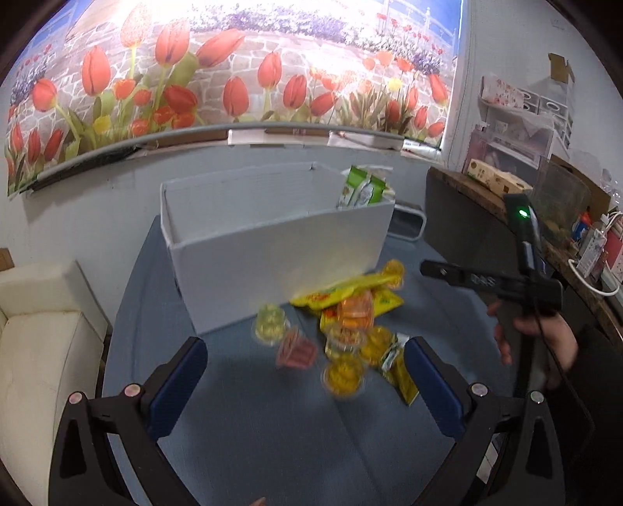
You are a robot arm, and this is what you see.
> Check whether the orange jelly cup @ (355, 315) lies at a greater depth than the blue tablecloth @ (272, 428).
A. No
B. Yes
B
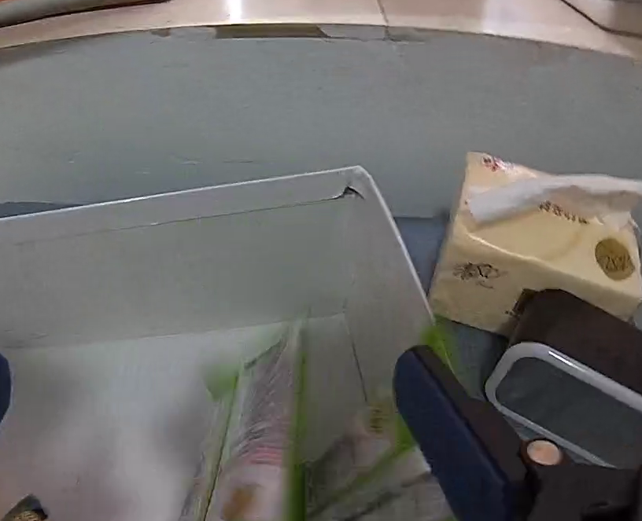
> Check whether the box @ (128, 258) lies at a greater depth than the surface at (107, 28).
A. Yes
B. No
B
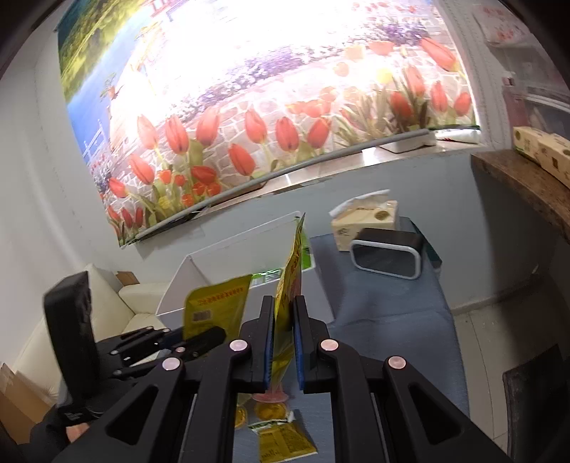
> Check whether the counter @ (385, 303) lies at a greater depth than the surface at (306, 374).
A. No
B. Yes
B
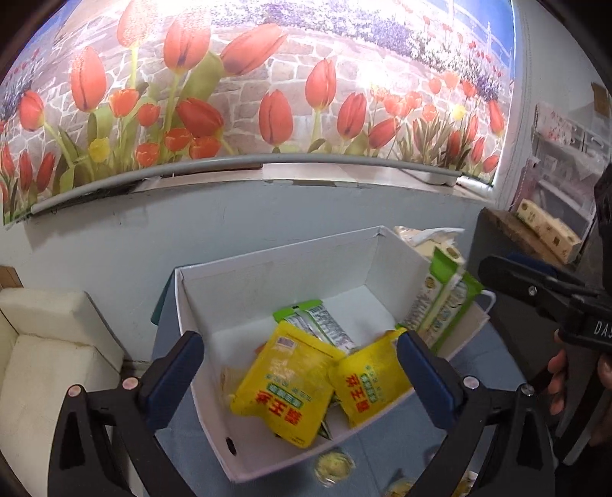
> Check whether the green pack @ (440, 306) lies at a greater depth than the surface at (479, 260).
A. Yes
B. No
B
